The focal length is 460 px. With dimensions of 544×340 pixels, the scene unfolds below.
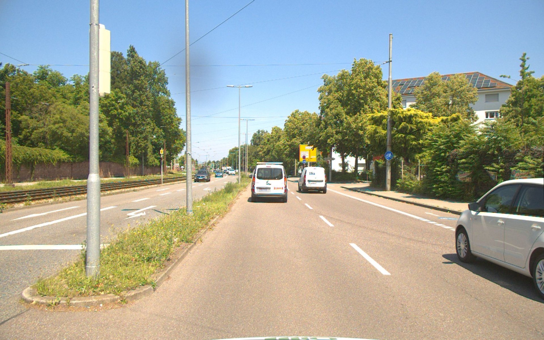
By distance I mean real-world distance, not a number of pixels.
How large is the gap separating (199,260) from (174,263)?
28.3 inches

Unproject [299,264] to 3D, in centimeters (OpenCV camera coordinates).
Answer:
(37, 154, 760)

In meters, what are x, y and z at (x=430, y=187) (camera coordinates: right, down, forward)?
(8.61, 1.08, 25.59)

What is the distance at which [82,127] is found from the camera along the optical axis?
5455cm

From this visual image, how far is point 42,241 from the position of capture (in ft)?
32.5

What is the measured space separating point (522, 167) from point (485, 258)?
14.7 meters

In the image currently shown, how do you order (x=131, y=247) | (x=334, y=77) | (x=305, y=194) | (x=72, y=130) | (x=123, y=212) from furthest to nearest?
(x=334, y=77) > (x=72, y=130) > (x=305, y=194) > (x=123, y=212) > (x=131, y=247)

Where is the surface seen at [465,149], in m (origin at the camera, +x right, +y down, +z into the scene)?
(9.55, -0.87, 23.10)

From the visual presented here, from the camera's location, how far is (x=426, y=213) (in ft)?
58.0

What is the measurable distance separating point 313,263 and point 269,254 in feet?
3.58

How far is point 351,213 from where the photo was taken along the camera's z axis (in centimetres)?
1692

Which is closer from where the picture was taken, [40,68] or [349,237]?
[349,237]

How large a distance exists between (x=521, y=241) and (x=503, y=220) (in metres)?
0.58

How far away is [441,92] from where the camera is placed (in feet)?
202

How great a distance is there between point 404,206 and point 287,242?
43.3 feet

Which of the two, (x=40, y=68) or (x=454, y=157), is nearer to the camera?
(x=454, y=157)

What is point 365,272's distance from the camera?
23.3 ft

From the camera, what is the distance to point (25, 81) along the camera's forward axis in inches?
2842

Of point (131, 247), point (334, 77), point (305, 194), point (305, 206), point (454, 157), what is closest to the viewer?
point (131, 247)

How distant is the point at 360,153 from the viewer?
71433 millimetres

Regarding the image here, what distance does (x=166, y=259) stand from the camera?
695 centimetres

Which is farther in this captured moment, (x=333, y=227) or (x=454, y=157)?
(x=454, y=157)

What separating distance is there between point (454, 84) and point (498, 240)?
60.3 m
